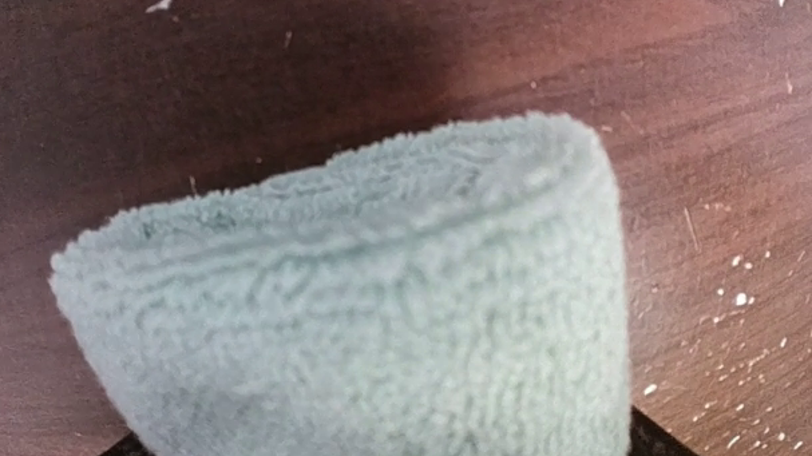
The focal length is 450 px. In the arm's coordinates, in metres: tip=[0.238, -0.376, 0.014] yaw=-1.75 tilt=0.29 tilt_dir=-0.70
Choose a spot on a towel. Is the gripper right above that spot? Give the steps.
Towel: pixel (391, 320)
Going straight down, the gripper lands at: (395, 402)
Gap right in the picture ≈ -0.007 m
Gap up in the picture ≈ 0.044 m
Picture right, in the arm's axes = (cos(yaw), sin(yaw)) = (cos(-1.75), sin(-1.75)) = (-0.178, -0.984)
Picture up, in the arm's axes = (-sin(yaw), cos(yaw)) = (0.984, -0.178)
Move = gap right × picture right + gap up × picture up = -0.007 × (-0.178, -0.984) + 0.044 × (0.984, -0.178) = (0.045, -0.001) m
Goal = tip + move = (0.238, -0.376) + (0.045, -0.001) = (0.283, -0.377) m
Distance to move = √(0.045² + (-0.001)²) = 0.045 m
Lined up (within 0.02 m)? 0.045 ≥ 0.02, so no
